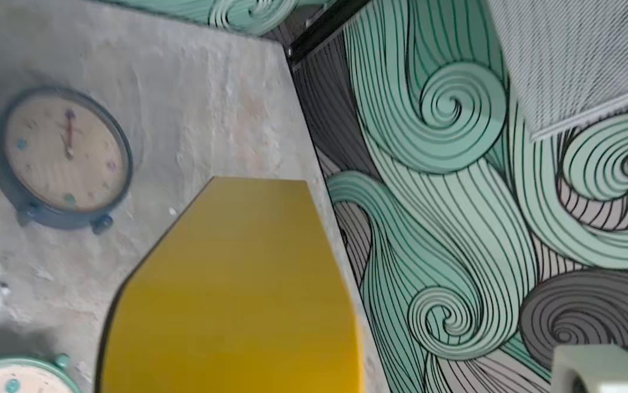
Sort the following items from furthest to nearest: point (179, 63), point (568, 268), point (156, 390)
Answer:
point (568, 268) > point (179, 63) > point (156, 390)

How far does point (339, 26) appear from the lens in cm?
73.2

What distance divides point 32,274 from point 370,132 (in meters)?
0.552

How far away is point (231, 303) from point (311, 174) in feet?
1.996

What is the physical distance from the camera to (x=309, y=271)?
77mm

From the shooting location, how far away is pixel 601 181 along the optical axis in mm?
571

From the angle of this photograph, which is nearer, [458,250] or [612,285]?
[612,285]

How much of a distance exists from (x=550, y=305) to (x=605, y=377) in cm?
49.7

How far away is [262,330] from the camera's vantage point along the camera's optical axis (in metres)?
0.060

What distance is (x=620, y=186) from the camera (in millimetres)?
563

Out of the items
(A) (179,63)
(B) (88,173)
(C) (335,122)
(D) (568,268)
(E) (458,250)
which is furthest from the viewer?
(C) (335,122)

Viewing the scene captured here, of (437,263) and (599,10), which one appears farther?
(437,263)

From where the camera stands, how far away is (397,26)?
2.246 feet

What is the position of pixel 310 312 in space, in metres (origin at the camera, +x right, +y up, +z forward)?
(-0.001, -0.018, 0.064)

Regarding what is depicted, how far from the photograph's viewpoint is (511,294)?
62.6 centimetres

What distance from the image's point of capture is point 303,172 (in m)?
0.661

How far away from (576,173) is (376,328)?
1.144 feet

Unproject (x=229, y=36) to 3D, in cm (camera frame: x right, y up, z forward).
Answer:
(-13.3, 22.4, 63.1)

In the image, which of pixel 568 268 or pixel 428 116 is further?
pixel 428 116

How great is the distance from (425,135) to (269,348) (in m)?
0.643

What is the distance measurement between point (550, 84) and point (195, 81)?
0.406 meters

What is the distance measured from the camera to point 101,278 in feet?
1.155

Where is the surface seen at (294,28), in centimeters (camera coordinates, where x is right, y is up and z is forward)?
(-4.2, 26.3, 73.8)
